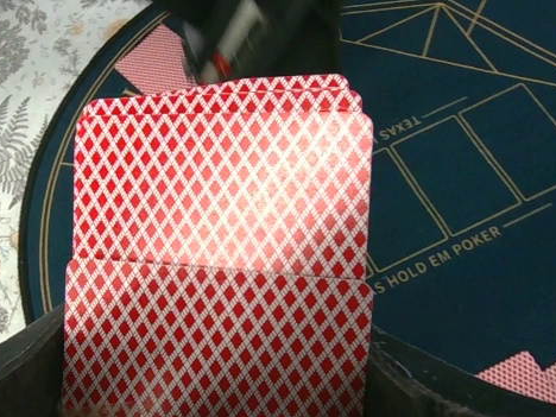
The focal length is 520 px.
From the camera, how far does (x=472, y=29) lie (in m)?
0.482

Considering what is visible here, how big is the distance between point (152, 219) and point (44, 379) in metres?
0.039

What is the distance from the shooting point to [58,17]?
503 millimetres

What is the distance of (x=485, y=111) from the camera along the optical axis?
0.450 m

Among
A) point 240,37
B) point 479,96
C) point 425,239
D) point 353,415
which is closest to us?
point 353,415

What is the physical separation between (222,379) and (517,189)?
0.379 metres

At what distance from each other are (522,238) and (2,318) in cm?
40.8

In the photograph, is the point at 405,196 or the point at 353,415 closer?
the point at 353,415

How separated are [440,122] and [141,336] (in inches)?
15.40

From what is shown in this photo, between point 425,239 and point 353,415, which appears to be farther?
point 425,239

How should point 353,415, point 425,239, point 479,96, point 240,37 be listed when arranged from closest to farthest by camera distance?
point 353,415 → point 240,37 → point 425,239 → point 479,96

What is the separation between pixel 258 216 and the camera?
0.105 metres

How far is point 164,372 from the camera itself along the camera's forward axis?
0.101 m

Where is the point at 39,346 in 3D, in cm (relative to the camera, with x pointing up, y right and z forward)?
(-2.7, -4.7, 9.5)

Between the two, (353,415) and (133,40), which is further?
(133,40)

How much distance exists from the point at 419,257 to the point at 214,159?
0.321 m

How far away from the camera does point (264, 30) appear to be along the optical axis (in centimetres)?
23.6

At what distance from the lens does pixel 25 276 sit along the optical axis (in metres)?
0.397

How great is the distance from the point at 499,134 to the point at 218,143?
385mm

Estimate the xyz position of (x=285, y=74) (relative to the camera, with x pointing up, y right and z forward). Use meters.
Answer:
(0.064, 0.003, 0.255)

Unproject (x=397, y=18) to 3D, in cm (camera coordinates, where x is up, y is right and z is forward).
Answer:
(16.8, 10.4, 48.8)

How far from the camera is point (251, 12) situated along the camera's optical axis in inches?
9.66

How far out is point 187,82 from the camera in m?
0.463
